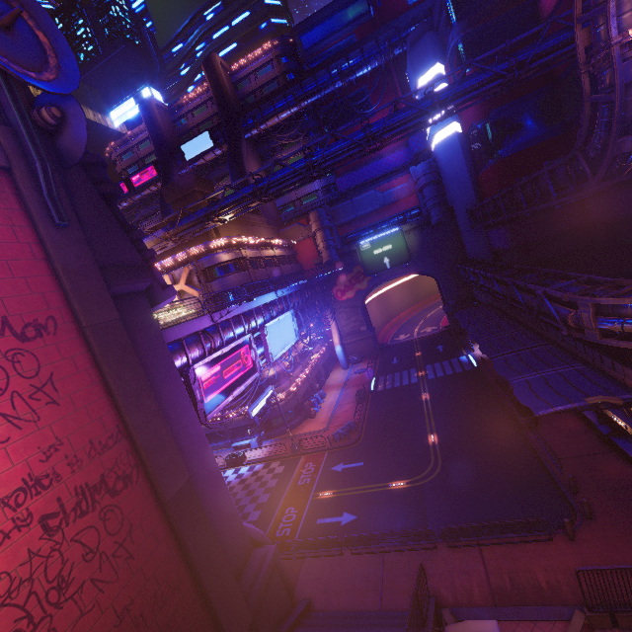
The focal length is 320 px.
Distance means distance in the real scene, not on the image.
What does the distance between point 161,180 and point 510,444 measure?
69.7m

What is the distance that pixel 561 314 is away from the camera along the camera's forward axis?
1656cm

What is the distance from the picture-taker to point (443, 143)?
43.6 m

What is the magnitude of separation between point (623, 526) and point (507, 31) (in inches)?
1758

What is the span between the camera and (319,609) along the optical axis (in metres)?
15.9

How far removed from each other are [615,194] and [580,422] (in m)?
21.5

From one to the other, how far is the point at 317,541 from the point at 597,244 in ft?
134

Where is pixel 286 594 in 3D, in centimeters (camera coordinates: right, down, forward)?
(-144, 1384, 1567)

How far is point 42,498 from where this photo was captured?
7734mm

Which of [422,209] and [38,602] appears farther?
[422,209]

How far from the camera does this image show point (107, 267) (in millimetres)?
12664

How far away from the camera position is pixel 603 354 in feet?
54.8

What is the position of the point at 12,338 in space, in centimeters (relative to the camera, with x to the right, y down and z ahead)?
(-782, 57, 813)

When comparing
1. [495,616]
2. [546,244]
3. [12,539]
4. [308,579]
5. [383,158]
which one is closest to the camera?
[12,539]

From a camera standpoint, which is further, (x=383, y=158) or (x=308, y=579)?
(x=383, y=158)

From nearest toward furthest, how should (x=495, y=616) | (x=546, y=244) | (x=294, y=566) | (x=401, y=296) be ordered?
(x=495, y=616) → (x=294, y=566) → (x=546, y=244) → (x=401, y=296)

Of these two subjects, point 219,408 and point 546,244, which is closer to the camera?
point 219,408

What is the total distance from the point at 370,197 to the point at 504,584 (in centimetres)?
4754

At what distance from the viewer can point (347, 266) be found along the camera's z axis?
2048 inches

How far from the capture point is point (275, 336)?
26.4 m

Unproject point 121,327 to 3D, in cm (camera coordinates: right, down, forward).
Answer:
(-663, 39, 1080)

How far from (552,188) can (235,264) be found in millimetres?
29045

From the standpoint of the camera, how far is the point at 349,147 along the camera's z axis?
24562 mm
